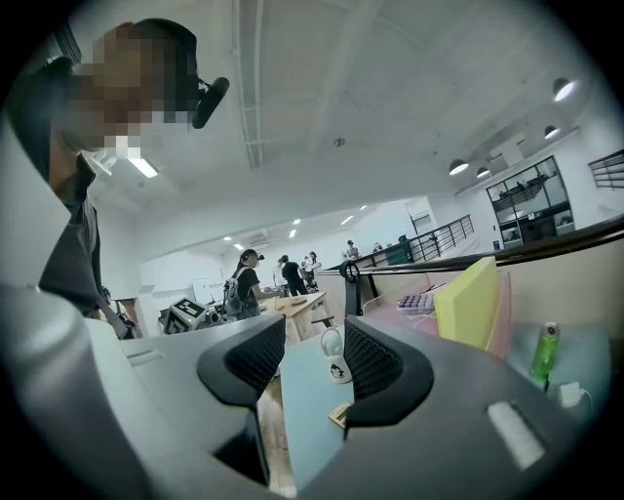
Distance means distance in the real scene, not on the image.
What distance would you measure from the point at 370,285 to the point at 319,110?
2.717 metres

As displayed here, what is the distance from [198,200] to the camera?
7.861 feet

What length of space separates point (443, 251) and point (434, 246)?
1.194ft

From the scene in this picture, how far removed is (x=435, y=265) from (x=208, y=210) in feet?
10.797

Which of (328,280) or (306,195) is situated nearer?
(328,280)

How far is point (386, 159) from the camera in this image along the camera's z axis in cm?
334.4

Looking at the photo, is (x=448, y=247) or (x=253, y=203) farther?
(x=448, y=247)

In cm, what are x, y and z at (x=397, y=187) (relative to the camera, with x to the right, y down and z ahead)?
(218.4, -152.0, 338.0)

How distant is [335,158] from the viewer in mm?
3075

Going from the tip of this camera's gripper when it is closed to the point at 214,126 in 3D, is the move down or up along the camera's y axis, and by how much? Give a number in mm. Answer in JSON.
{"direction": "up", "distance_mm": 1783}

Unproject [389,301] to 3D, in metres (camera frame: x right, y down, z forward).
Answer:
(0.264, 0.195, 0.459)

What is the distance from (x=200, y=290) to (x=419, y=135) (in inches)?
306.66

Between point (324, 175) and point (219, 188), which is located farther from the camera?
point (324, 175)

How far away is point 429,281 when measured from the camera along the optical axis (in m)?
0.473

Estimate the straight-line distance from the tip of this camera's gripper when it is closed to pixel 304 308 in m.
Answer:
1.632

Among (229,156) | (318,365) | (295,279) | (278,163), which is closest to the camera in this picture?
(318,365)

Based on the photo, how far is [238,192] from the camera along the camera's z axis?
2.594m

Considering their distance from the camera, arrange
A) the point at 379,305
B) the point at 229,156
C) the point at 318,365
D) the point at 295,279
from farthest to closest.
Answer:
the point at 295,279
the point at 229,156
the point at 318,365
the point at 379,305

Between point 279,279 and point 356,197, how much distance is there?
3284mm

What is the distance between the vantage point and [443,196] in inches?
166.38

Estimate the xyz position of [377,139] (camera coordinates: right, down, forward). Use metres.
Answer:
(1.553, -2.568, 2.930)

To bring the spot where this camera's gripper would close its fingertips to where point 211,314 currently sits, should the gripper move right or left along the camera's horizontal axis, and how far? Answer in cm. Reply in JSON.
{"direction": "left", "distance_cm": 20.5}

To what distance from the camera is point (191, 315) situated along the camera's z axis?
221 millimetres

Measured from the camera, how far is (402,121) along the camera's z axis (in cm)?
230.8

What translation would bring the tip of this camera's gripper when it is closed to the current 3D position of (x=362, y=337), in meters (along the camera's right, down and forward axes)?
(0.038, 0.006, -0.024)

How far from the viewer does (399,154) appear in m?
3.447

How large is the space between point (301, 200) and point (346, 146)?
6.052ft
